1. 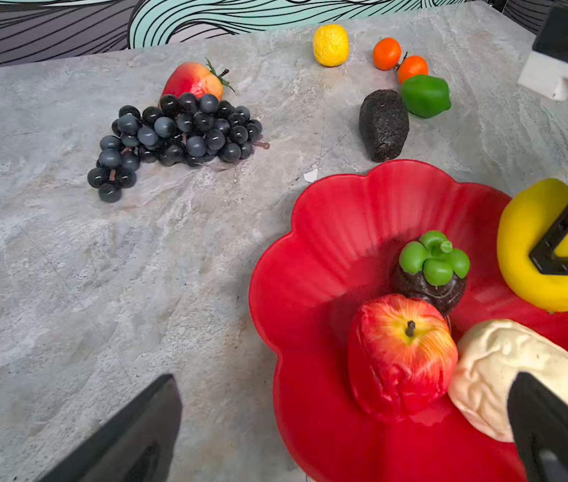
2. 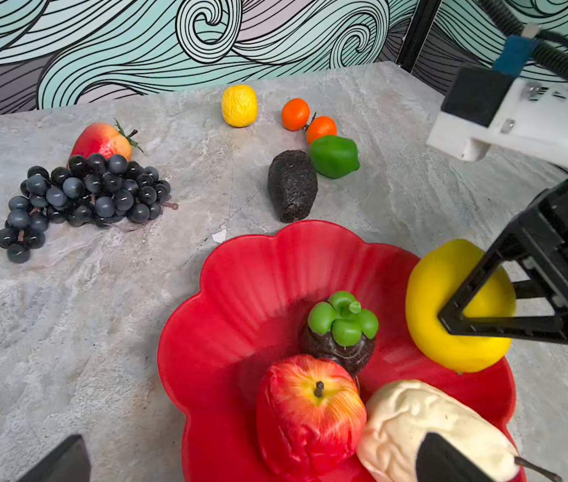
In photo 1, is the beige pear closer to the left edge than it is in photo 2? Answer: no
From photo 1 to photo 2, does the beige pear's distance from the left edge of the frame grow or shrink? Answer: shrink
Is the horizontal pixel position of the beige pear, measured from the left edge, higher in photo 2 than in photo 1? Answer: no
